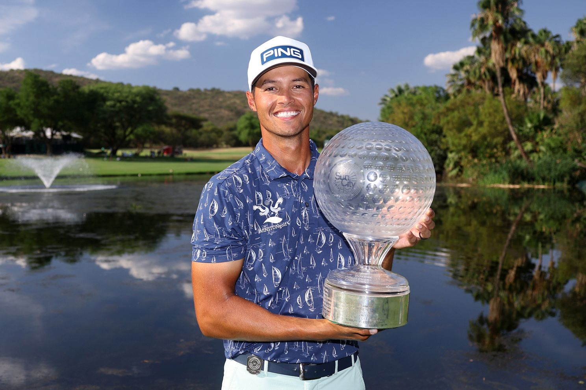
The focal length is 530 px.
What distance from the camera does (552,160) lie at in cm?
3212

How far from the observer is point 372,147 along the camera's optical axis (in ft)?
7.12

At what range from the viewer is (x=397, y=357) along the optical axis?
5812mm

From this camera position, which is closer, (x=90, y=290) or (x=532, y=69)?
(x=90, y=290)

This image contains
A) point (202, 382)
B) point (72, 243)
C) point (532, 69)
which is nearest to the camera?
point (202, 382)

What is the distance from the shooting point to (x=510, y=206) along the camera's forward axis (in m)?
20.6

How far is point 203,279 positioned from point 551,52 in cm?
5156

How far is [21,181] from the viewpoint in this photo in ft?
102

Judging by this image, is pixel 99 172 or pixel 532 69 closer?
pixel 99 172

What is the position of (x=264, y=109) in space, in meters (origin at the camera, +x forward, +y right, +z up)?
(2.44, -0.13, 0.39)

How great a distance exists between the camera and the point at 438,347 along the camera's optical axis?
240 inches

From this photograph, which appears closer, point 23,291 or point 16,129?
point 23,291

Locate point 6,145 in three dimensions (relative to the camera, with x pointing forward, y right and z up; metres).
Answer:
(65.12, -34.98, 6.07)

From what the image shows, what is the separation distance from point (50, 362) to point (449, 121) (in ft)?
120

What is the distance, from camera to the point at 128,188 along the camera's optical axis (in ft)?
87.5

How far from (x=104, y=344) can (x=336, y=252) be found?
14.6 feet

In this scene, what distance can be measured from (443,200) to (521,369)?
18411 mm

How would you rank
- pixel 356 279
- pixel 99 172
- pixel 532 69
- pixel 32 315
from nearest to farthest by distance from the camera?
pixel 356 279
pixel 32 315
pixel 99 172
pixel 532 69

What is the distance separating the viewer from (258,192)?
7.55 feet

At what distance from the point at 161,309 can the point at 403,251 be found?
6.21m

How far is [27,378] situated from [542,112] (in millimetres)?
38292

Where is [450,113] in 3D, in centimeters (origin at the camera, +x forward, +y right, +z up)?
(3928, 1157, 601)

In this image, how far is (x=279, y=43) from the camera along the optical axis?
7.71 ft
